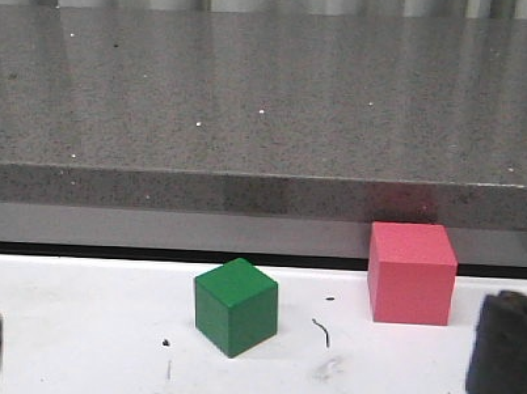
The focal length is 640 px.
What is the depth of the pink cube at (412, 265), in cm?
52.9
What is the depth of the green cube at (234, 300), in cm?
48.9
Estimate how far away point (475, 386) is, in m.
0.096
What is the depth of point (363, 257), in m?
0.587
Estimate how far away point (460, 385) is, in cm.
46.5
